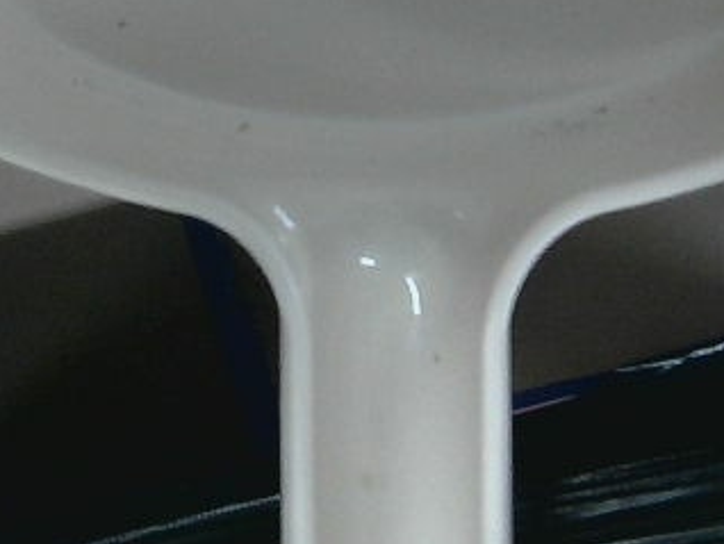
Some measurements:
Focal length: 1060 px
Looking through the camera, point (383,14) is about 206 millimeters away.
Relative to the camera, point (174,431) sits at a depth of 276 millimeters.
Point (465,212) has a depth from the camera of 152 millimeters.
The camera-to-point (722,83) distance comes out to 188 millimeters.
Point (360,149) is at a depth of 184 millimeters.
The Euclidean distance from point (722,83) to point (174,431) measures 161 millimeters.
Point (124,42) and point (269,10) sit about 29 millimeters from each other.
